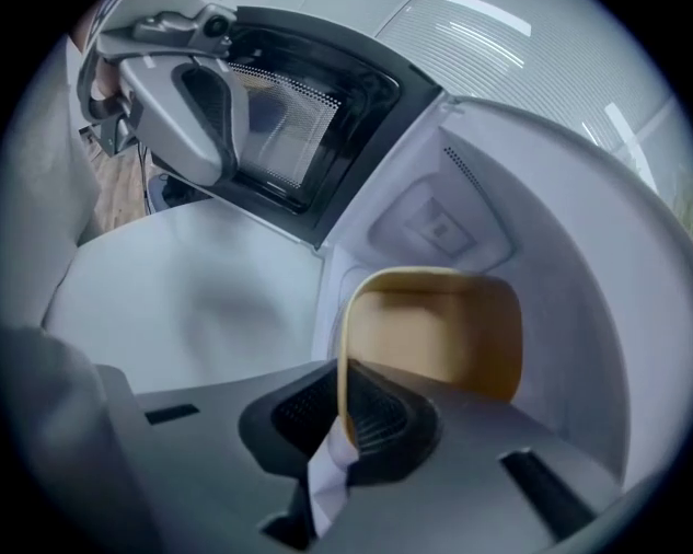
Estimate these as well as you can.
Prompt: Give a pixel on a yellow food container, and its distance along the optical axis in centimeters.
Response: (x=434, y=332), 13.5 centimeters

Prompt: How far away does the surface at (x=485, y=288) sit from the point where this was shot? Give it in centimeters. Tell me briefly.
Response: It's 12.4 centimeters away.

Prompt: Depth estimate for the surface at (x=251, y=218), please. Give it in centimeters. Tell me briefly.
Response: I'd say 22.6 centimeters.

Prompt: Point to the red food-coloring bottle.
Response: I don't see a red food-coloring bottle.

